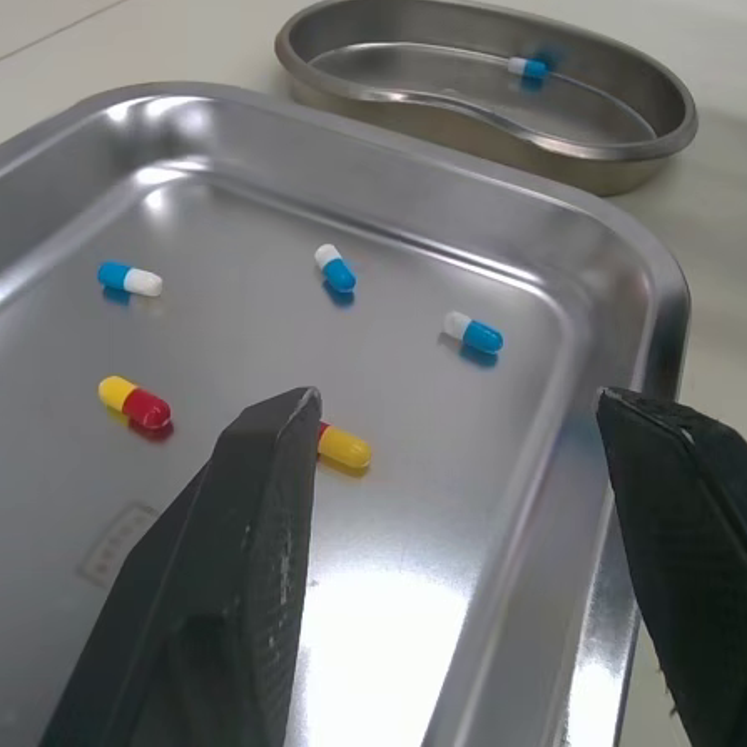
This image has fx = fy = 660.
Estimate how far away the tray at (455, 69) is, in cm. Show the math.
Physical size ~ 18.0 cm
Edge pixels: (291, 19), (689, 141)
Size in pixels = sqrt((689 - 291)**2 + (141 - 19)**2) = 416 px
Depth = focal length * physical size / size in pixels = 660 * 18.0 / 416 = 28.6 cm
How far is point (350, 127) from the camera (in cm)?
22.4
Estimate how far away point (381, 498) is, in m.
0.157
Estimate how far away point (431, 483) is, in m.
0.161
